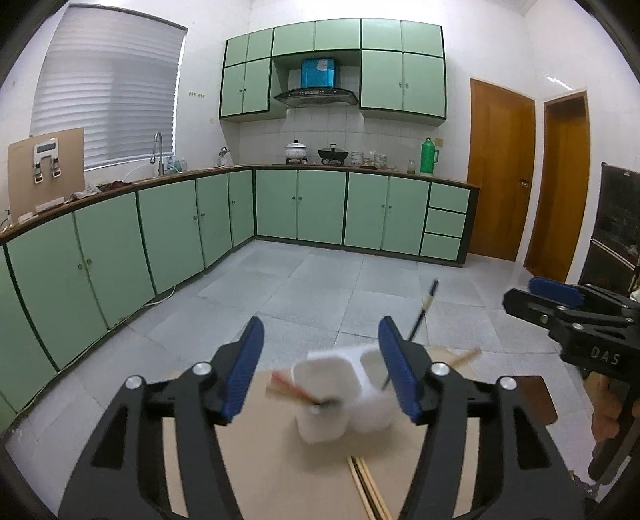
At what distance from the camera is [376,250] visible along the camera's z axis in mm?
2261

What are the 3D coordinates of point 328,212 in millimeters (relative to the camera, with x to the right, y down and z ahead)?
(62, -460, 2246)

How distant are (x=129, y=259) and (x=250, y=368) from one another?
4.766 feet

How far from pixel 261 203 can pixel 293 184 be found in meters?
0.408

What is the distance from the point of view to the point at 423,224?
2.038 metres

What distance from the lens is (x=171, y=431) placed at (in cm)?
24.5

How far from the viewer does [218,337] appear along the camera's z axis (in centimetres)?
114.6

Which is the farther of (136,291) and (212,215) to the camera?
(212,215)

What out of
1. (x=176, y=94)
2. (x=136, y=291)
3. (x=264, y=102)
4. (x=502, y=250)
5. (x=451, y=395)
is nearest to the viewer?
(x=451, y=395)

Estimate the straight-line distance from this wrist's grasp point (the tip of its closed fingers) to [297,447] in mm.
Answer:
252

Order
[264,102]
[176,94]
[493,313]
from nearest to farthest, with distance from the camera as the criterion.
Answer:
[493,313], [176,94], [264,102]

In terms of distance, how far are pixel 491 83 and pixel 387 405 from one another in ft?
10.304

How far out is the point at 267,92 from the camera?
6.599 feet

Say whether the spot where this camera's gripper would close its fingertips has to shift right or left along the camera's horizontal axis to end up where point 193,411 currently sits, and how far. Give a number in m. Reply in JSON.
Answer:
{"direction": "left", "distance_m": 0.040}

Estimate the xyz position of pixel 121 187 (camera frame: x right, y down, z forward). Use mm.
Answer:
(-1089, -405, 965)

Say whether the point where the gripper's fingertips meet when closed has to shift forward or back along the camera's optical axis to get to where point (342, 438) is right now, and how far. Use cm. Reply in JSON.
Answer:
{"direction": "forward", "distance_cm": 14.6}

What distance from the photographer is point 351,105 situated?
2260 mm

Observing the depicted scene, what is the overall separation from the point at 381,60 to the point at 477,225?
2.017 m

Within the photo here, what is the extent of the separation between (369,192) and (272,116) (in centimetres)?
142.9

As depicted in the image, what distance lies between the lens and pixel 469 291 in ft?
5.509

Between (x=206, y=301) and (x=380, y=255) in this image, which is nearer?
(x=206, y=301)

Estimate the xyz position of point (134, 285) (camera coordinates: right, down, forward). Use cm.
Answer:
(-110.2, 13.5, 113.5)

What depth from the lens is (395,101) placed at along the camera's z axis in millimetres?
1763

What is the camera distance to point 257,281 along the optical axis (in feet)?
5.664

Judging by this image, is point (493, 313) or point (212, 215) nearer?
point (493, 313)

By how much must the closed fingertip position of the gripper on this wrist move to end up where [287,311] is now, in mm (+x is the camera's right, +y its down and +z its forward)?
(-201, 255, 1275)

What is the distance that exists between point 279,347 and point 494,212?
2628mm
